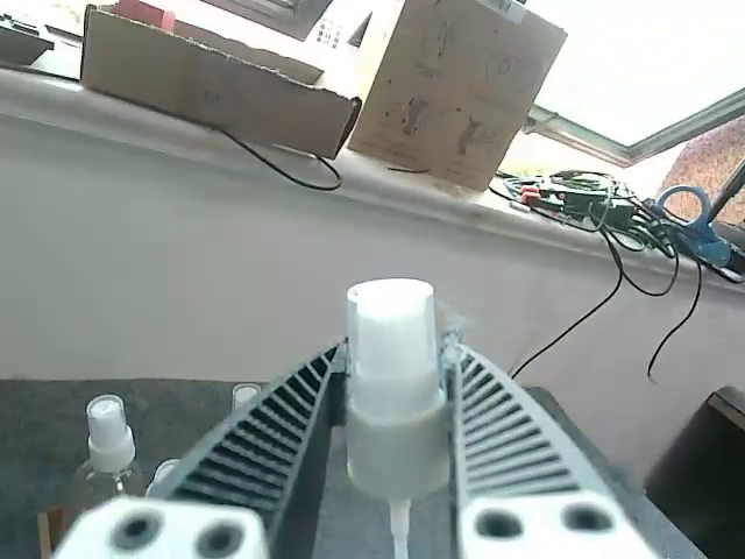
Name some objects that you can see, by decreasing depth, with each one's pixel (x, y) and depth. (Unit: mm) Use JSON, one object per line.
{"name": "blue scissors", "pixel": [696, 234], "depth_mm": 805}
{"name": "tangled wires", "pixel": [586, 202], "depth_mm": 660}
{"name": "cardboard box", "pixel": [446, 86], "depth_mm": 510}
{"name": "cardboard box", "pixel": [123, 58], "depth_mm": 339}
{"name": "cardboard box", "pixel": [52, 523], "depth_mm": 321}
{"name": "clear spray bottle", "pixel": [111, 469], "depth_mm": 286}

